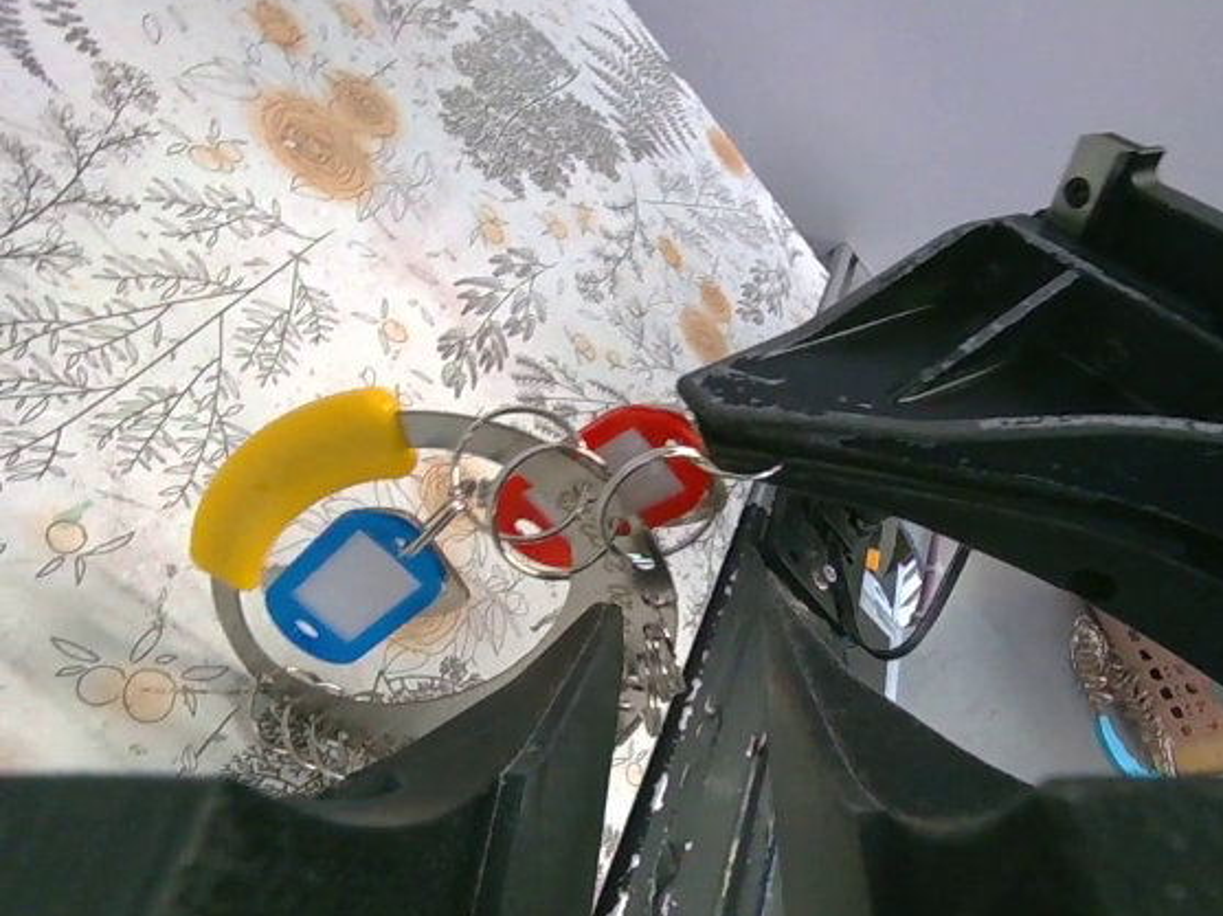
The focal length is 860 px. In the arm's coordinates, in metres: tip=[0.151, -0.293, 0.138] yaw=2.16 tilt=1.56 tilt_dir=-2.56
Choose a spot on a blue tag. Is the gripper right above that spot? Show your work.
Blue tag: at (348, 589)
Where the gripper would land: (323, 797)
Error right in the picture ≈ -0.036 m (measured in the arm's xy plane; from this camera angle, the point appears right of the landing spot)
Error up in the picture ≈ 0.013 m
Picture right, in the arm's axes = (cos(yaw), sin(yaw)) = (cos(2.16), sin(2.16)) = (-0.556, 0.831)
Picture up, in the arm's axes = (-sin(yaw), cos(yaw)) = (-0.831, -0.556)
Move = error right · picture right + error up · picture up = -0.036 · (-0.556, 0.831) + 0.013 · (-0.831, -0.556) = (0.009, -0.037) m
New position = tip + move = (0.151, -0.293) + (0.009, -0.037) = (0.160, -0.330) m
Length of the move = √(0.009² + (-0.037)²) = 0.038 m
Lined up (within 0.02 m)? 0.038 ≥ 0.02, so no
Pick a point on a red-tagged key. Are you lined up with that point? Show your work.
Red-tagged key: at (670, 488)
Where the gripper would land: (323, 797)
Error right in the picture ≈ -0.013 m (measured in the arm's xy plane; from this camera angle, the point appears right of the landing spot)
Error up in the picture ≈ 0.017 m
Picture right, in the arm's axes = (cos(yaw), sin(yaw)) = (cos(2.16), sin(2.16)) = (-0.556, 0.831)
Picture up, in the arm's axes = (-sin(yaw), cos(yaw)) = (-0.831, -0.556)
Move = error right · picture right + error up · picture up = -0.013 · (-0.556, 0.831) + 0.017 · (-0.831, -0.556) = (-0.007, -0.020) m
New position = tip + move = (0.151, -0.293) + (-0.007, -0.020) = (0.144, -0.313) m
Length of the move = √((-0.007)² + (-0.020)²) = 0.021 m
Lined up (within 0.02 m)? 0.021 ≥ 0.02, so no
